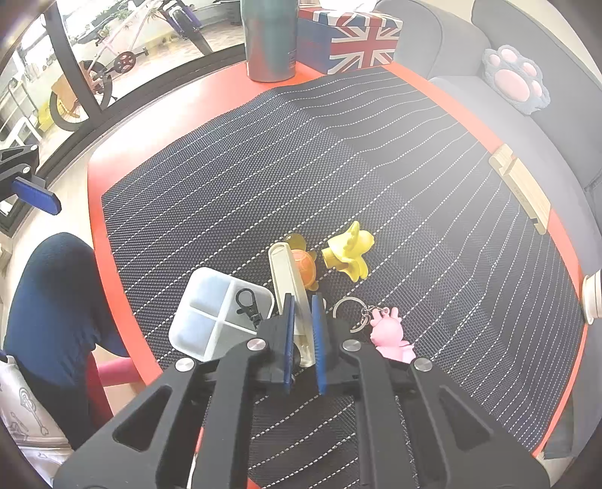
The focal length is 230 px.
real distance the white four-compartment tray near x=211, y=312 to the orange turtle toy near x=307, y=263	0.068 m
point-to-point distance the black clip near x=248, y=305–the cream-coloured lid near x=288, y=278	0.031 m
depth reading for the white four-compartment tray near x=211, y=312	0.133 m
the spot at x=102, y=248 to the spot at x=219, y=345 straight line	0.148 m
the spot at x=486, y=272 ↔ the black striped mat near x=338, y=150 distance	0.176 m
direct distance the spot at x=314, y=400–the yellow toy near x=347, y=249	0.099 m
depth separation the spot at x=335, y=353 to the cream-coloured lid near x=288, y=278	0.053 m
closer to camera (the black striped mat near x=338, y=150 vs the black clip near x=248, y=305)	The black clip
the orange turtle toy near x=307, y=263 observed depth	0.146 m
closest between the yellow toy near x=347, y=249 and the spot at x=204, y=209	The yellow toy near x=347, y=249
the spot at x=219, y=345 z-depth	0.126 m
